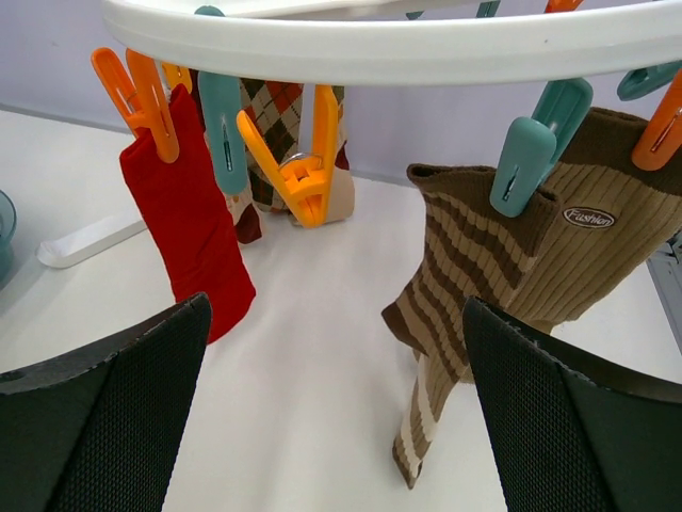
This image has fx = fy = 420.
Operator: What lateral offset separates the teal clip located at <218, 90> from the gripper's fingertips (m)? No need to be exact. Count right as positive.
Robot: -0.04
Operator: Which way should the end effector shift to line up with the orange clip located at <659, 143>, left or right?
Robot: right
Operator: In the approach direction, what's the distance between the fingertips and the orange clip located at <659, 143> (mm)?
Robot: 67
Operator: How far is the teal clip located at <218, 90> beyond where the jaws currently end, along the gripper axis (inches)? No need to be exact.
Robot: 2
